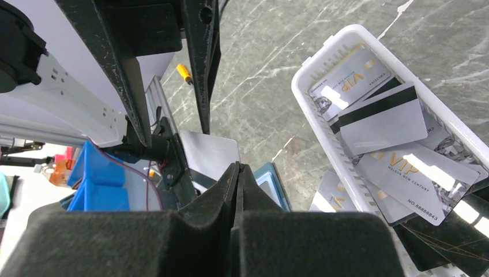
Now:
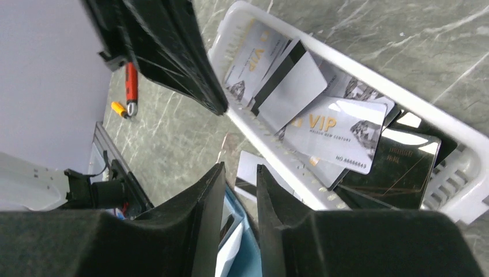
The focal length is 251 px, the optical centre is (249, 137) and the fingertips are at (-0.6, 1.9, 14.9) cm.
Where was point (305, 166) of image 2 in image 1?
[372, 195]
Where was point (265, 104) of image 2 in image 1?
[349, 127]
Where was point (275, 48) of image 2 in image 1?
[376, 80]
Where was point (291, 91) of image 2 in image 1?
[383, 126]
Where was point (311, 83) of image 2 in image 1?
[408, 128]
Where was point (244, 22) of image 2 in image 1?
[352, 43]
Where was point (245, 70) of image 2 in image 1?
[338, 88]
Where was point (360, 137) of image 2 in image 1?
[440, 192]
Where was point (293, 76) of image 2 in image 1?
[392, 114]
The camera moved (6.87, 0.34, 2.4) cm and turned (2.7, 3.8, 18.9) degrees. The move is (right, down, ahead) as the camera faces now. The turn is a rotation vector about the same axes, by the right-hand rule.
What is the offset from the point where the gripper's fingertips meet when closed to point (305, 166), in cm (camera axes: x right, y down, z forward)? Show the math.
In image 1: (372, 195)
Lens distortion: small
Corrected for the turn = (372, 195) rotated by (-2.7, -3.8, -18.9) degrees = (367, 166)
Parallax in x = 367 - 305 = 62 px
Pixels from centre = 367 - 249 = 118 px
Depth = (focal length * move right - pixels from centre * move ahead) / parallax = (251 * 6.87 - 118 * 2.4) / 62 = (1724.37 - 283.2) / 62 = 1441.17 / 62 = 23.2 cm
Right of the camera = (x - centre x) * depth / focal length = (305 - 249) * 23.2 / 251 = 5.2 cm
Down from the camera = (y - centre y) * depth / focal length = (166 - 137) * 23.2 / 251 = 2.7 cm
From the fingertips = (right, down, depth) - fingertips = (5.2, 2.7, 23.2) - (-0.6, 1.9, 14.9) = (5.8, 0.8, 8.3) cm
Between the fingers? no
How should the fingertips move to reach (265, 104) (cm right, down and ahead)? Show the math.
In image 1: (349, 127)
Lens distortion: small
Corrected for the turn = (349, 127) rotated by (-2.7, -3.8, -18.9) degrees = (324, 110)
Parallax in x = 324 - 265 = 59 px
Pixels from centre = 324 - 249 = 75 px
Depth = (focal length * move right - pixels from centre * move ahead) / parallax = (251 * 6.87 - 75 * 2.4) / 59 = (1724.37 - 180) / 59 = 1544.37 / 59 = 26.2 cm
Right of the camera = (x - centre x) * depth / focal length = (265 - 249) * 26.2 / 251 = 1.7 cm
Down from the camera = (y - centre y) * depth / focal length = (104 - 137) * 26.2 / 251 = -3.4 cm
From the fingertips = (right, down, depth) - fingertips = (1.7, -3.4, 26.2) - (-0.6, 1.9, 14.9) = (2.3, -5.3, 11.3) cm
Between the fingers? no
